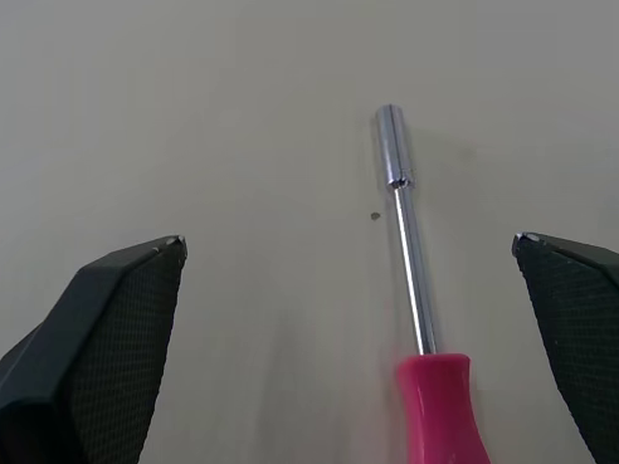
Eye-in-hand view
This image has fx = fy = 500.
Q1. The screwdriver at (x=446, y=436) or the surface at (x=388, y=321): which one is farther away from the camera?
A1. Farther: the surface at (x=388, y=321)

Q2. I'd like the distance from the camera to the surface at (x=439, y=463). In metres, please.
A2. The depth is 0.110 m.

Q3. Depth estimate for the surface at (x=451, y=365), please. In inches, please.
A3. About 4.7 in.

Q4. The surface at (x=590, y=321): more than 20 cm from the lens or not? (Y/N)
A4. N.

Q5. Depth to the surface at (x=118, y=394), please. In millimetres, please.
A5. 70 mm or so.

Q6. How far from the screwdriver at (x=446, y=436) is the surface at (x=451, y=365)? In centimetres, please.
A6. roughly 1.6 cm

